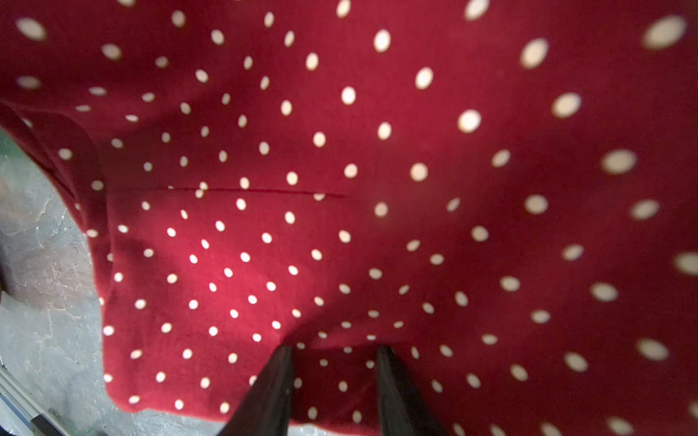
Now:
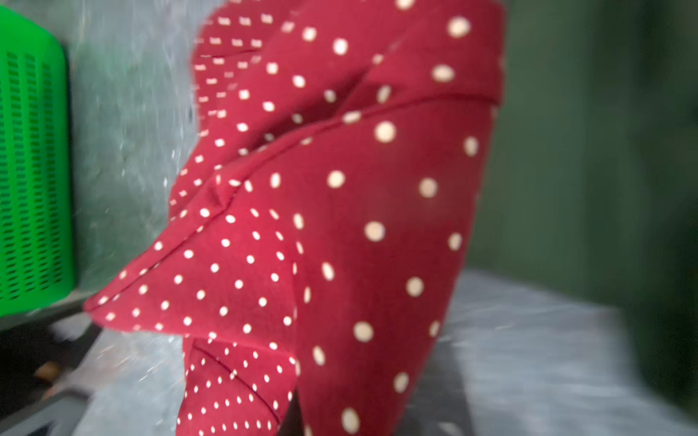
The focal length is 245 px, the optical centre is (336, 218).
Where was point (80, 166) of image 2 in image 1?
out of view
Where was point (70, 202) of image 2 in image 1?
out of view
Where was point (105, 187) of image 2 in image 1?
out of view
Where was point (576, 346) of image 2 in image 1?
out of view
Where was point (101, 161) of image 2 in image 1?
out of view
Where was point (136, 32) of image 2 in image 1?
out of view
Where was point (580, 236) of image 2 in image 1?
out of view
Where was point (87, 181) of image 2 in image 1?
out of view
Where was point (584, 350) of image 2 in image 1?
out of view
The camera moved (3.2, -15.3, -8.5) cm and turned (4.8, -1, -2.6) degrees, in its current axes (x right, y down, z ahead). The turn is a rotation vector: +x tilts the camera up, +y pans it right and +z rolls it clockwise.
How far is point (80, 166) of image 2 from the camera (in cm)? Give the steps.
Match in image 1: out of view, so can't triangulate
Estimated depth ≈ 28.8 cm
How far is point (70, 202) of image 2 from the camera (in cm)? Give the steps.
Match in image 1: out of view, so can't triangulate
Estimated depth ≈ 30.0 cm
